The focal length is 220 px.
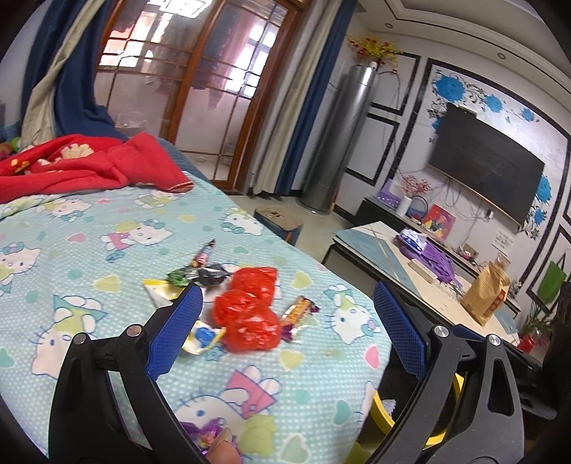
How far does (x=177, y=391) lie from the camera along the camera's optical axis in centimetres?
13.4

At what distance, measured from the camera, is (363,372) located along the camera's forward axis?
0.210 metres

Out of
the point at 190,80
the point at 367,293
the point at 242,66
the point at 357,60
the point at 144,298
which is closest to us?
the point at 144,298

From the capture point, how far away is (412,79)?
1799 millimetres

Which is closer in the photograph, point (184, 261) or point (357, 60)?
point (184, 261)

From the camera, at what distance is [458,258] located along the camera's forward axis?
1455mm

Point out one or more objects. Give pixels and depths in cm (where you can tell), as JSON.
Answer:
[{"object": "crumpled red plastic bag", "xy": [253, 309], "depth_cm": 20.7}, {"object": "bed sheet", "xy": [106, 249], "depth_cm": 23.7}, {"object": "small purple wrapper", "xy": [207, 433]}, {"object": "red blanket", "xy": [81, 167]}, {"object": "dark wrapper", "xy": [203, 273], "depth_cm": 23.6}]

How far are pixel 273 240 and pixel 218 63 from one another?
71.94 inches

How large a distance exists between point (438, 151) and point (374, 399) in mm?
2333

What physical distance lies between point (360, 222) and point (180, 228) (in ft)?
6.329

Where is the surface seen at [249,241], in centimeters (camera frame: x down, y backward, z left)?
(2.6, -40.3, 6.6)

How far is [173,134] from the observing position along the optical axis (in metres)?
1.499

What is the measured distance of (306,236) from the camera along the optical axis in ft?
6.200

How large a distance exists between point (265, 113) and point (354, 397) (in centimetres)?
222.5

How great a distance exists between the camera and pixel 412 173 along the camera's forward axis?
200.8 cm

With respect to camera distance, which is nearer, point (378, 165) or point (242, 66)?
point (242, 66)

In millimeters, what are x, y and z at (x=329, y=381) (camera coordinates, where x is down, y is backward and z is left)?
(164, -189, -47)

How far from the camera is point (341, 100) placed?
209.2cm
